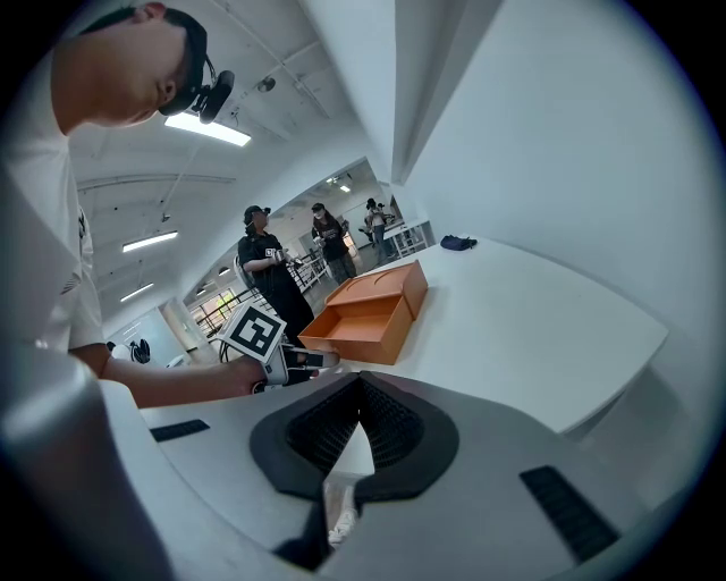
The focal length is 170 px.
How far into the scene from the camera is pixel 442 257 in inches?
22.98

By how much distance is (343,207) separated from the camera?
5551 millimetres

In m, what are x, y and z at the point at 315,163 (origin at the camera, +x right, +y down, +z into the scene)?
(-0.838, -2.276, 2.665)

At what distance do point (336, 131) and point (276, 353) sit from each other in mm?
3598

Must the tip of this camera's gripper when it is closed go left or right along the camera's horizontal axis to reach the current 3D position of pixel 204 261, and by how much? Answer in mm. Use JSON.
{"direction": "left", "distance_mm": 4525}

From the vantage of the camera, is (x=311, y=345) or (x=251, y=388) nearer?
(x=251, y=388)

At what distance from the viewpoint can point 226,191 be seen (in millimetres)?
3023

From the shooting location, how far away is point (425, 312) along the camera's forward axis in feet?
1.15

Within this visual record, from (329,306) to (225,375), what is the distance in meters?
0.30

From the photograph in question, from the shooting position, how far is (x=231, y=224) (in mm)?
3352

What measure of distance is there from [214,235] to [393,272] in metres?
5.10

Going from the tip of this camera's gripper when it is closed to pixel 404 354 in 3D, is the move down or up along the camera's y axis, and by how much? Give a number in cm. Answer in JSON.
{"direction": "down", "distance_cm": 5.7}

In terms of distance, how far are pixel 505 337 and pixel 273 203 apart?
393.0 cm

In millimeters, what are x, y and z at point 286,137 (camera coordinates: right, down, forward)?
(-1353, -2709, 2335)

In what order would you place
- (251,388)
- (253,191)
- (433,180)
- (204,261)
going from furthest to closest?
(204,261), (253,191), (433,180), (251,388)

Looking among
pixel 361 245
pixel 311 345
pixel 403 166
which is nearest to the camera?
pixel 311 345

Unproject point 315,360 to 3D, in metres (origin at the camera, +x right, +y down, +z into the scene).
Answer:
(-0.076, 0.117, 0.266)

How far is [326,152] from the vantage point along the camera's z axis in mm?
2560

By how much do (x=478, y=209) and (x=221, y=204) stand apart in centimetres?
488.7

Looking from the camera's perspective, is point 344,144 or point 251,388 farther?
point 344,144

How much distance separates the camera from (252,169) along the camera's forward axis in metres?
2.79

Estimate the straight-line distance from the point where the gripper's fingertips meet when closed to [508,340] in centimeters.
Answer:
22.7

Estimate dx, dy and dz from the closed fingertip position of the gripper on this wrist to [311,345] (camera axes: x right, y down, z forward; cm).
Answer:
(-11.3, 8.0, 28.1)

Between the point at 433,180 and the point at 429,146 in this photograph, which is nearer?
the point at 429,146

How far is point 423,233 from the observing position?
2166 millimetres

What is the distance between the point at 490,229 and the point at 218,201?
16.634 feet

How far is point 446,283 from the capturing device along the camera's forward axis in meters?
0.41
